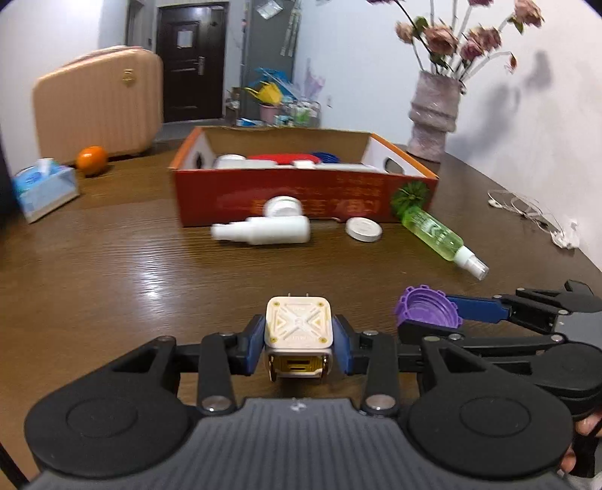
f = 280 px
proximity winner the small white lid at 363,229 vs the white angled fitting at 263,230:
white angled fitting
lens-to-desk at 113,271 distance (millimetres):
234
nearer of the cream plug adapter at 299,328 and the red cardboard box at 301,196:
cream plug adapter
distance from camera to the point at 131,319 (millimetres):
195
camera proximity the point at 124,199 vs the green spray bottle at 433,234:
green spray bottle at 433,234
nearer the camera, the point at 399,215 or the point at 376,19:
point at 399,215
distance camera to the point at 213,94 (millimetres):
3959
